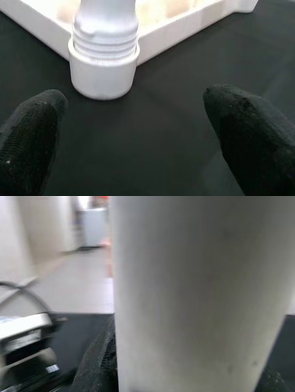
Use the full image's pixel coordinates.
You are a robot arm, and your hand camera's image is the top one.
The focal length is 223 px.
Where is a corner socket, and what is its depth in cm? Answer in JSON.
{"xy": [105, 71], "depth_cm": 15.1}
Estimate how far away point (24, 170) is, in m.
0.06
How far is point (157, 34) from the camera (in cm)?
20.4
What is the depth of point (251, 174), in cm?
6.8
